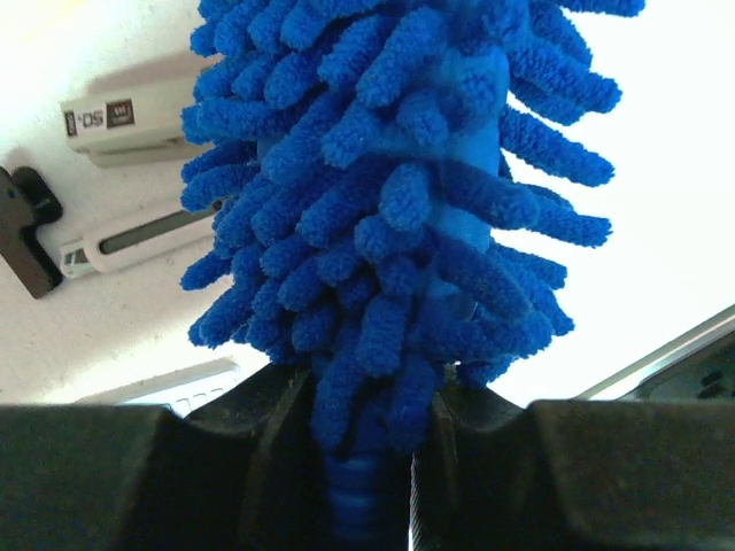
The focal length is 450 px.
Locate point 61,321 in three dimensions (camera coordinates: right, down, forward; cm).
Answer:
(-18.5, 2.8, 27.0)

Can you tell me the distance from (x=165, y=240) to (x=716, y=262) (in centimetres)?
35.5

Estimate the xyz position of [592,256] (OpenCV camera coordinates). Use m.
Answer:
(0.146, -0.012, 0.293)

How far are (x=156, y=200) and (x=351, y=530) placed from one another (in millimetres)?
234

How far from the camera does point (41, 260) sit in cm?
26.0

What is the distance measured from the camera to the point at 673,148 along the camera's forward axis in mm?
293

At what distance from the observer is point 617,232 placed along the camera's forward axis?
0.963 feet

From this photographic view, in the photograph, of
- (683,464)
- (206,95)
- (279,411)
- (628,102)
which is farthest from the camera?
(628,102)

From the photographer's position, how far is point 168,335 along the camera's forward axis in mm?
275

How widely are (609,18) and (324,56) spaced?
11.25 inches

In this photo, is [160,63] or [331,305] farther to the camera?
[160,63]

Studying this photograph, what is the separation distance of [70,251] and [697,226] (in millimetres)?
396

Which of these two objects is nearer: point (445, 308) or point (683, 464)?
point (683, 464)

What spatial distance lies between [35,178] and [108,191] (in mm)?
40

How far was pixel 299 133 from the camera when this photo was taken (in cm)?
8.6

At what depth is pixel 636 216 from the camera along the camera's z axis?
0.294m

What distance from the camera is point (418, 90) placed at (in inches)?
3.11

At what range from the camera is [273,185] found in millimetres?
93

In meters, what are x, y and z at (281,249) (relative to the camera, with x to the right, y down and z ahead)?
(-0.017, -0.005, 0.090)

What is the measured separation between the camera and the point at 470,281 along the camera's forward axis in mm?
84

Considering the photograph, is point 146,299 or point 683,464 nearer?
point 683,464

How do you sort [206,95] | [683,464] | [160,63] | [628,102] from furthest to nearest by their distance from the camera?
[628,102], [160,63], [206,95], [683,464]
